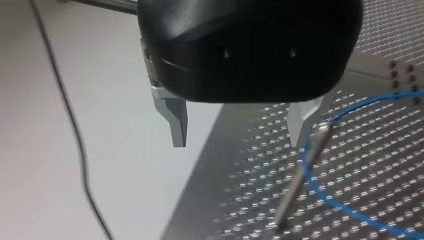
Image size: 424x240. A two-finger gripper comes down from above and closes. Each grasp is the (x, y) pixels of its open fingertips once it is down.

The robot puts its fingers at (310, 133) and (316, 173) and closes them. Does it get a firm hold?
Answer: Yes

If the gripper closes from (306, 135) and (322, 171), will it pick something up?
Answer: Yes

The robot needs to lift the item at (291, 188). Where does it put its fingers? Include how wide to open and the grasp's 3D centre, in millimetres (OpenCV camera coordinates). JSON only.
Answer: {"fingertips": [[309, 138], [314, 167]], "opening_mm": 29, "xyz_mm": [75, 18, 235]}

